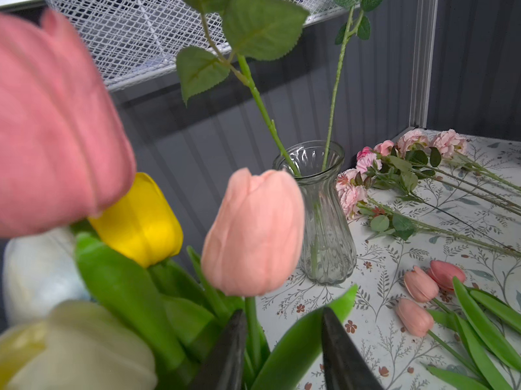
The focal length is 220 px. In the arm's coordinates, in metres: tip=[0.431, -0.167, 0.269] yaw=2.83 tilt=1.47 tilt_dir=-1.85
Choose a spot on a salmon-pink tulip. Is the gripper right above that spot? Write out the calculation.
Salmon-pink tulip: pixel (253, 233)
Where the gripper would land: (281, 318)
Gap right in the picture ≈ 0.004 m
Gap up in the picture ≈ -0.001 m
Picture right, in the arm's axes = (cos(yaw), sin(yaw)) = (cos(2.83), sin(2.83)) = (-0.952, 0.307)
Picture up, in the arm's axes = (-sin(yaw), cos(yaw)) = (-0.307, -0.952)
Move = gap right × picture right + gap up × picture up = 0.004 × (-0.952, 0.307) + (-0.001) × (-0.307, -0.952) = (-0.004, 0.002) m
New position = tip + move = (0.431, -0.167) + (-0.004, 0.002) = (0.427, -0.165) m
Distance to move = √((-0.004)² + 0.002²) = 0.004 m
Lined up (within 0.02 m)? 0.004 < 0.02, so yes
